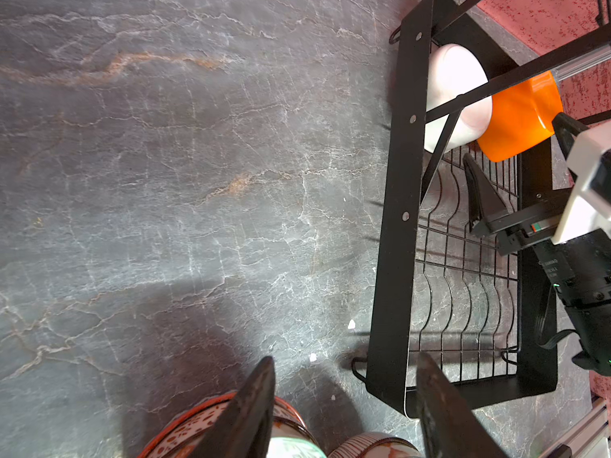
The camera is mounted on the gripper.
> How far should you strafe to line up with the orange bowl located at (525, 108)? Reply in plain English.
The TCP must translate sideways to align with the orange bowl located at (525, 108), by 229 mm to the right.
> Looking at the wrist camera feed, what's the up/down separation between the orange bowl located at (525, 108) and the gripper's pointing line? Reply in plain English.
In the tool frame, the up-or-down offset from the tool line to the orange bowl located at (525, 108) is 45 mm up.
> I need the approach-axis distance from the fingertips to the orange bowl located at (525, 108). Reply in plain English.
Depth-wise, along the approach, the orange bowl located at (525, 108) lies in front of the fingers by 296 mm.
